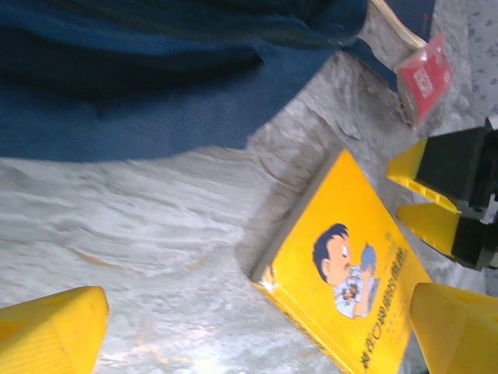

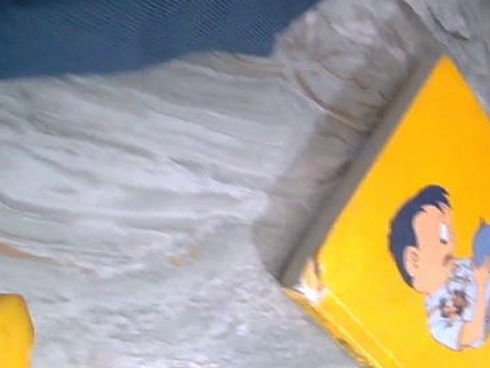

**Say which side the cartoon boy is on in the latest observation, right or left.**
Right.

